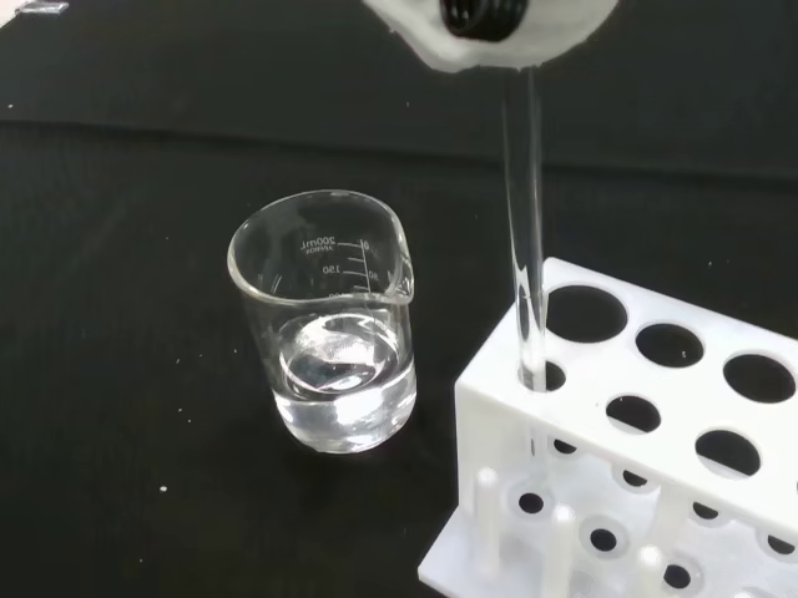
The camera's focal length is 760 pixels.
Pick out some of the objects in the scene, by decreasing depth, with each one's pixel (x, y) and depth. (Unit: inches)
1. clear glass beaker: [324, 279], 13.5 in
2. white test tube rack: [661, 461], 8.8 in

